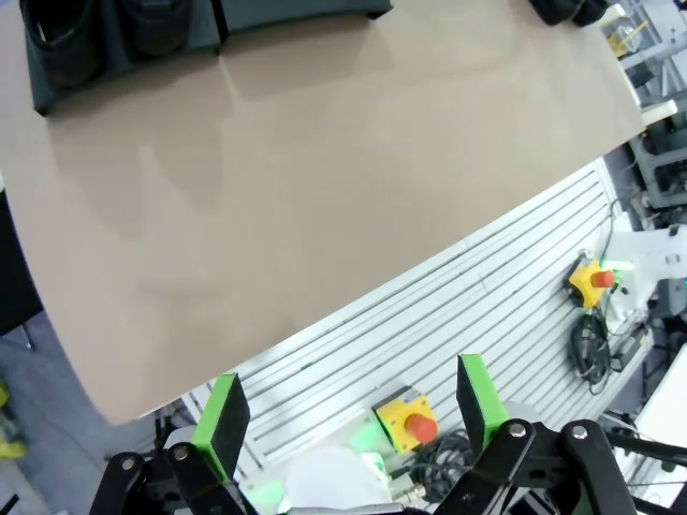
Depth-wise, of point (28,288) and point (190,380), the nearer is point (190,380).
The camera's distance to point (332,384) comes out to 0.580 m.
The extra depth of point (555,396) over point (176,141) is 0.345 m.
The distance from point (131,348) to point (176,141) is 0.231 m.
Of the two, point (585,102) and point (131,348), the one nearest the camera is point (131,348).
